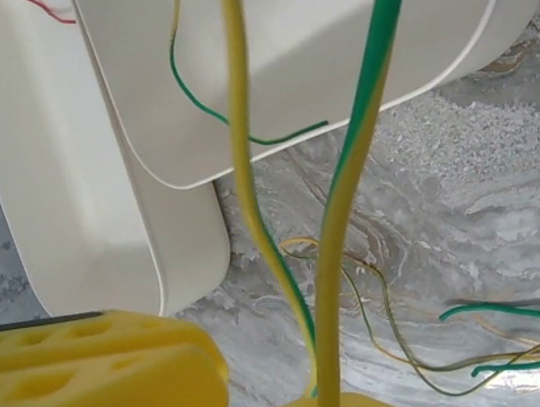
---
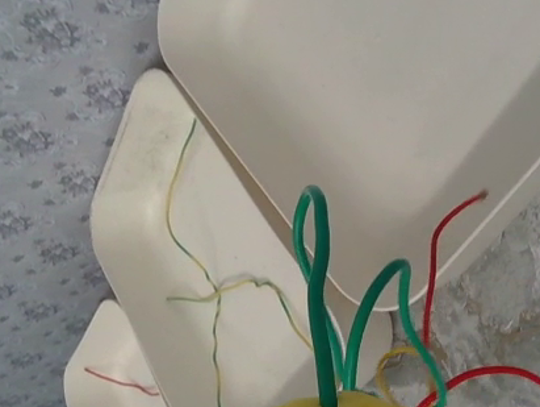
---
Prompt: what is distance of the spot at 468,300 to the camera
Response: 14.1 inches

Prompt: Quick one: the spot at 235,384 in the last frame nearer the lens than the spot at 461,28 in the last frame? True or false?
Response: false

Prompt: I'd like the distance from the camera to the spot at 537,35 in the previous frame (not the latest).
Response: 8.7 inches

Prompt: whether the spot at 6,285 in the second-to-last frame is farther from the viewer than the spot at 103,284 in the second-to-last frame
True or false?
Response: true

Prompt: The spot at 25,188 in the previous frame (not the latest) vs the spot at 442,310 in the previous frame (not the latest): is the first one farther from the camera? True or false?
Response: true

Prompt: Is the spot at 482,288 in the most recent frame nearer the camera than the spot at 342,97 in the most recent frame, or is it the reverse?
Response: the spot at 482,288 in the most recent frame

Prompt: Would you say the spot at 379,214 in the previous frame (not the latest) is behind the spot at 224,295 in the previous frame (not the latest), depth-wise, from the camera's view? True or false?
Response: false

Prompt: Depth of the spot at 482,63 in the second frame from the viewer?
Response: 13.3 inches

